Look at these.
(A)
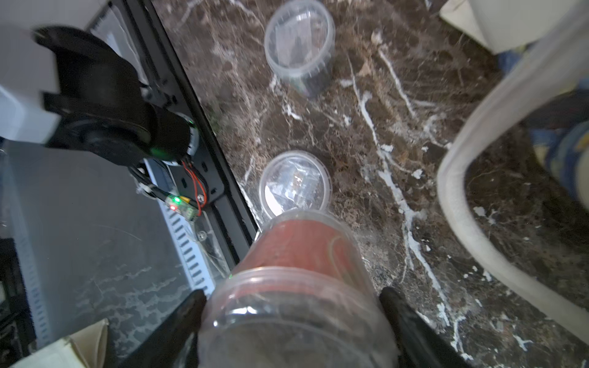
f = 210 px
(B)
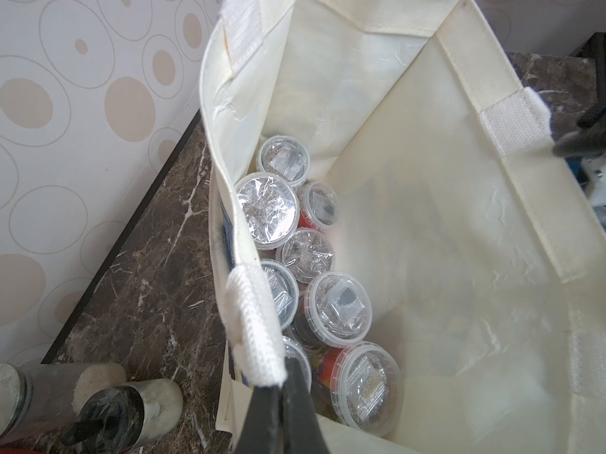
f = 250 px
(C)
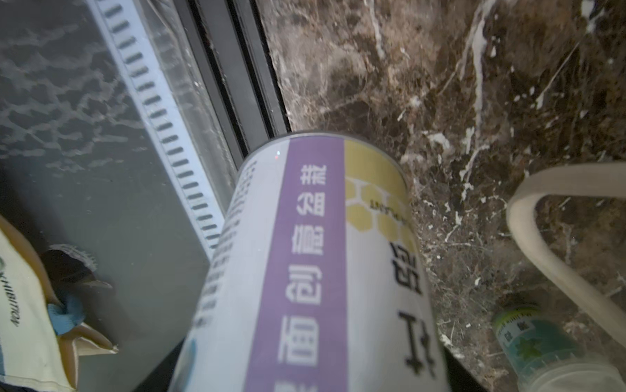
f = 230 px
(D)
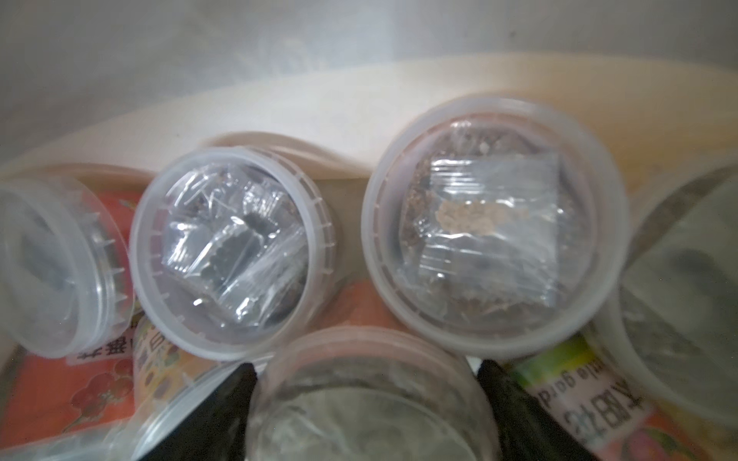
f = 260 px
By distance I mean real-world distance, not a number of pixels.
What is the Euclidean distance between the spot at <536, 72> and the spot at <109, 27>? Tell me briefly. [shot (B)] roughly 29.4in
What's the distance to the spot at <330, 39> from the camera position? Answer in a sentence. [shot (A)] That's 7.3in.
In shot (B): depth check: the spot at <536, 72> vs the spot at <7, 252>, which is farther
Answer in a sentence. The spot at <536, 72> is further.
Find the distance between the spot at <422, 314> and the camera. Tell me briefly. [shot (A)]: Estimated at 8.2in.
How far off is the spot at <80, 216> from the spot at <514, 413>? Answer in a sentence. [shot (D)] I'd say 6.5in.
